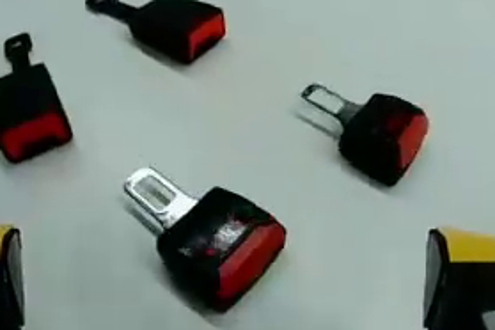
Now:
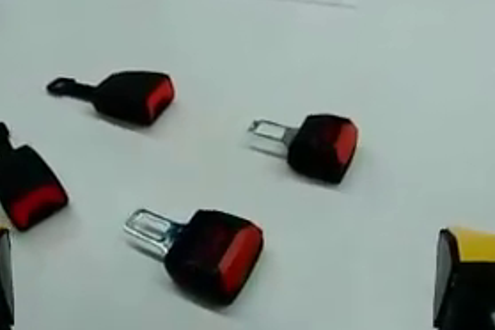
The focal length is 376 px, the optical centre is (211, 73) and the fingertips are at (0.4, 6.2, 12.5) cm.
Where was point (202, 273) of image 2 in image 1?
[199, 271]
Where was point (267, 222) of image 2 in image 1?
[294, 220]
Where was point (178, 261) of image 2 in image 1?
[174, 247]
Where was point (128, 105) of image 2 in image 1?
[169, 36]
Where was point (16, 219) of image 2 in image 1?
[8, 149]
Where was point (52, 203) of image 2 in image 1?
[53, 137]
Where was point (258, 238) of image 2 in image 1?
[278, 239]
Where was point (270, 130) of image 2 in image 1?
[326, 100]
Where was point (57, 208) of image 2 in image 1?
[58, 143]
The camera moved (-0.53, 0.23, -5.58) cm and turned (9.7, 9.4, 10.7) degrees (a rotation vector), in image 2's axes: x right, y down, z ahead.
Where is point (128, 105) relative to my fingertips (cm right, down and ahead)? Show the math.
Same point in image 1: (169, 36)
Lens distortion: small
Without the rotation = (169, 36) rotated by (-9.7, -9.4, -10.7) degrees = (105, 114)
Shift in x = 105 - 128 = -23 px
Pixels from centre = 105 - 211 = -106 px
Depth = (focal length * move right - pixels from centre * move ahead) / shift = (376 * (-0.53) - (-106) * (-5.58)) / (-23) = (-199.28 - 591.48) / (-23) = -790.76 / (-23) = 34.4 cm
Right of the camera = (x - centre x) * depth / focal length = (128 - 211) * 34.4 / 376 = -7.6 cm
Down from the camera = (y - centre y) * depth / focal length = (105 - 73) * 34.4 / 376 = 2.9 cm
From the fingertips = (right, down, depth) - fingertips = (-7.6, 2.9, 34.4) - (0.4, 6.2, 12.5) = (-8.0, -3.3, 21.9) cm
Would the fingertips close on that exact spot? no
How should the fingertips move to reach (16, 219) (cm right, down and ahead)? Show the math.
Same point in image 1: (8, 149)
Lens distortion: too large to triangulate
Depth ~ 23.9 cm
Right of the camera ~ -14.5 cm
Down from the camera ~ 10.9 cm
From the fingertips = (right, down, depth) - fingertips = (-14.5, 10.9, 23.9) - (0.4, 6.2, 12.5) = (-14.9, 4.7, 11.4) cm
Would the fingertips close on that exact spot? no
